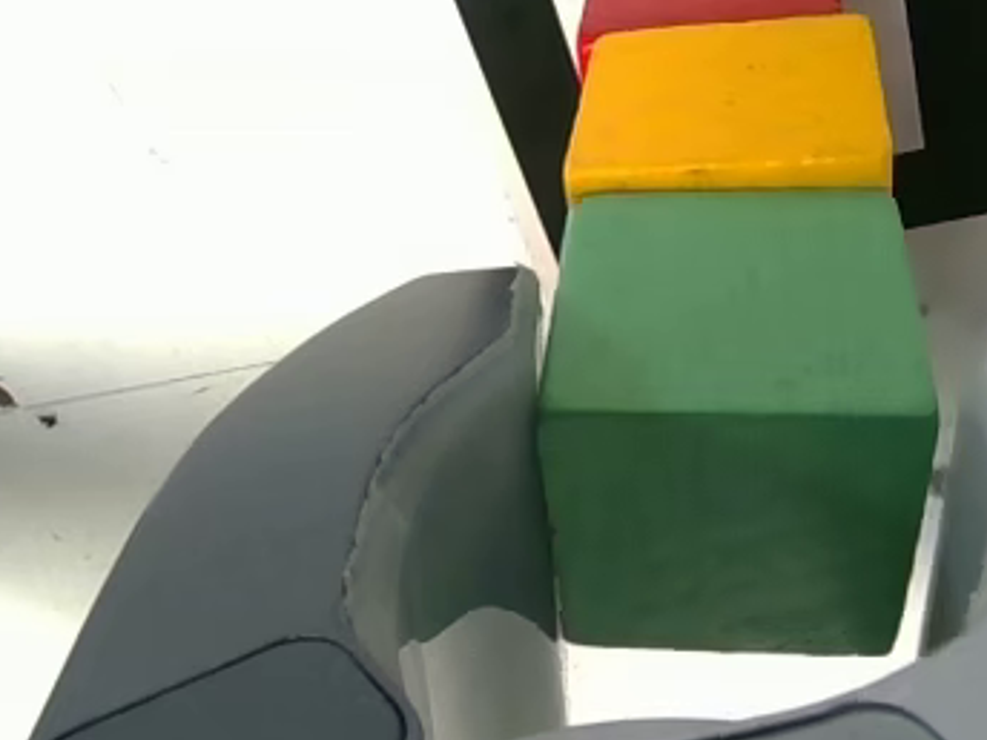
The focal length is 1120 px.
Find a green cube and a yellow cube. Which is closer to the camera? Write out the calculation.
Green cube: at (738, 417), depth ≈ 10.4 cm
Yellow cube: at (718, 107), depth ≈ 14.1 cm
Compare the depths: 10.4 < 14.1
Closer: green cube
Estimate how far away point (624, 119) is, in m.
0.142
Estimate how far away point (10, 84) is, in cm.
23.8
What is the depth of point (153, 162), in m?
0.246
